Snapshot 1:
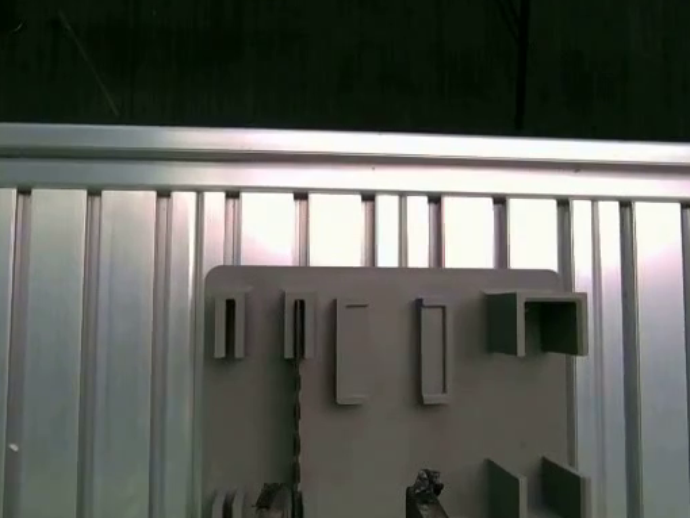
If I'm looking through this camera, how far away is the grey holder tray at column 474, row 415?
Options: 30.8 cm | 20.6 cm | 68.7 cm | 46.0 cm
30.8 cm
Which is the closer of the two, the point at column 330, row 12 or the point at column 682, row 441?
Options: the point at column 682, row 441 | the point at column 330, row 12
the point at column 682, row 441
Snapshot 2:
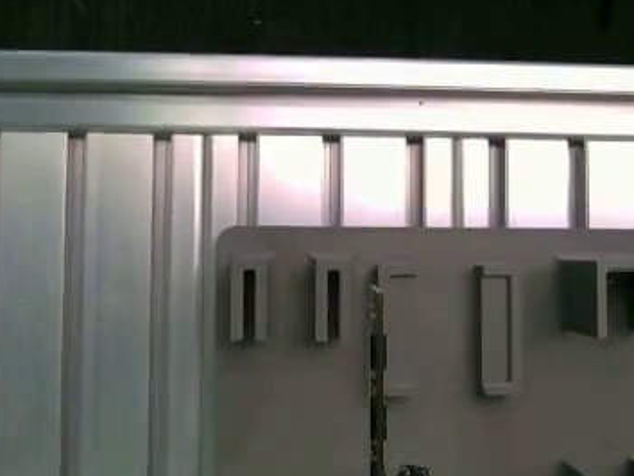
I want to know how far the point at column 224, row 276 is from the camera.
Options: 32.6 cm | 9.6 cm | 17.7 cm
32.6 cm
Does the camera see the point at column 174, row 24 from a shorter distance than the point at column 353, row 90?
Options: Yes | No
No
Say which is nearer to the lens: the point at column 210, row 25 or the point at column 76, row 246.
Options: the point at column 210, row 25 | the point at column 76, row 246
the point at column 76, row 246
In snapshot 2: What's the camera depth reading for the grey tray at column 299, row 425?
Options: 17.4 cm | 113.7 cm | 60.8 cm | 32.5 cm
32.5 cm
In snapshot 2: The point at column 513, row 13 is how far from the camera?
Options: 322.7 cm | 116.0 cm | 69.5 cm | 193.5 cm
116.0 cm
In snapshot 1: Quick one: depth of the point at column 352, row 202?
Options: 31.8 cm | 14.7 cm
31.8 cm
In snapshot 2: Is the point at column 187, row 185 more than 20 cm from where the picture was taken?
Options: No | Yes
Yes
